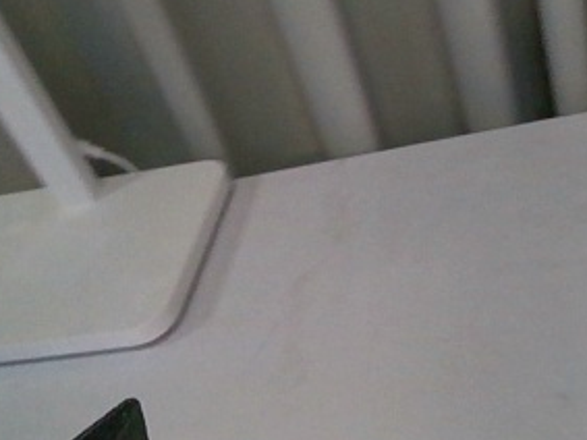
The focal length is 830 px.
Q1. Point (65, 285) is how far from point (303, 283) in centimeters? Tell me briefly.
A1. Best guess: 15.1 cm.

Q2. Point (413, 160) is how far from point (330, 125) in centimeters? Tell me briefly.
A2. Best guess: 7.6 cm.

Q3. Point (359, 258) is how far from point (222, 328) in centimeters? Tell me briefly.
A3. Best guess: 8.6 cm.

